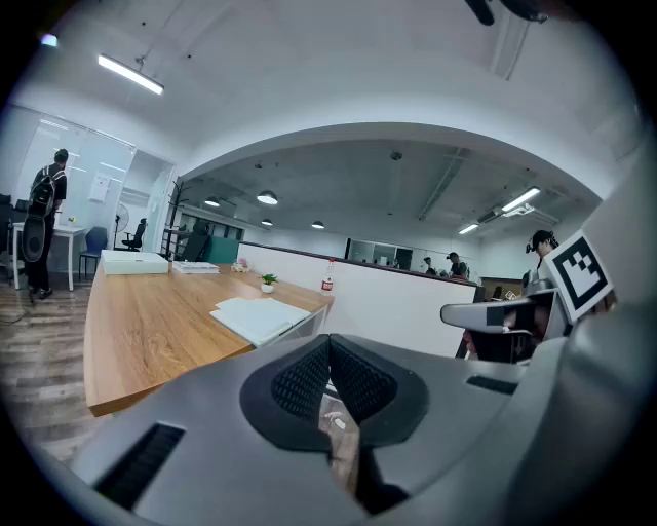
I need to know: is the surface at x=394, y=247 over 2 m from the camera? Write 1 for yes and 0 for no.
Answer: 1
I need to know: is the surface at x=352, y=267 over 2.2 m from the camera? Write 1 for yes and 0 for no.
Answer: 0
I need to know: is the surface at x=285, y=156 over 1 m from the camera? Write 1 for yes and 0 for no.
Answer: 1
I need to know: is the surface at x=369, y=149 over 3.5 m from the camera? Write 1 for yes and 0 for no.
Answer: 0
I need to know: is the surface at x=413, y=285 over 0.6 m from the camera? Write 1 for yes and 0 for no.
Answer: 1
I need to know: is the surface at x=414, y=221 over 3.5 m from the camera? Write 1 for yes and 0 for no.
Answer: 1
